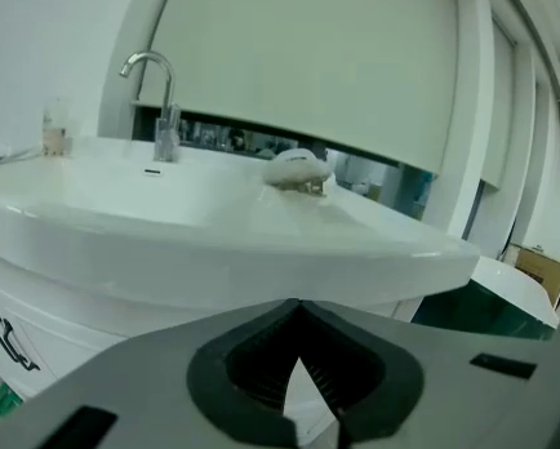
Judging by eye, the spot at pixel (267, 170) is 48.5 centimetres from the camera.
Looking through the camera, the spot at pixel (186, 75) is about 56.8 centimetres away.
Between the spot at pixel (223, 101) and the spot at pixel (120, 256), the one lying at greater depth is the spot at pixel (223, 101).
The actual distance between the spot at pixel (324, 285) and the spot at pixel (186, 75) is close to 82.6 centimetres.
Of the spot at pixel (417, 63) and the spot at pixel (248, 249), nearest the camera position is the spot at pixel (248, 249).
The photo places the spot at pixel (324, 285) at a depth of 13.2 centimetres.
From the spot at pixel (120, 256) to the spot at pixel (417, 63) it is 127.2 centimetres.
